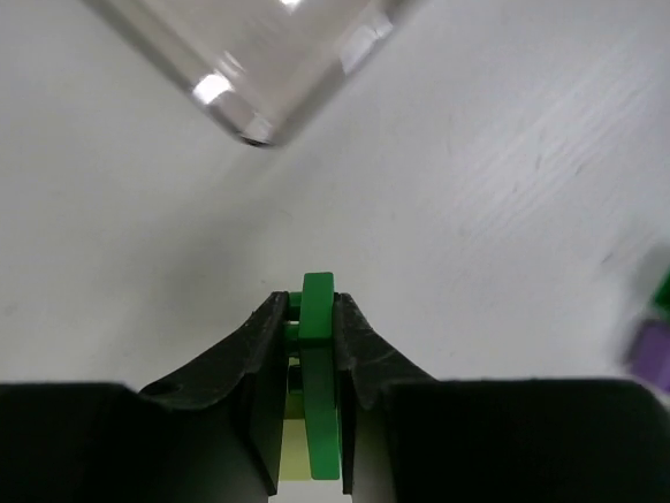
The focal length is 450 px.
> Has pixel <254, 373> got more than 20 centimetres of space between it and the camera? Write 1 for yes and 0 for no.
0
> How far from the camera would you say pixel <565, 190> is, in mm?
206 millimetres
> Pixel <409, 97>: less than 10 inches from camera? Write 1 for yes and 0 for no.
1
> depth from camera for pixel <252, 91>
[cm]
17.9 centimetres
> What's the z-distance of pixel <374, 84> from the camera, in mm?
183 millimetres
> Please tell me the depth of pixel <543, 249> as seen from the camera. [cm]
21.6 centimetres
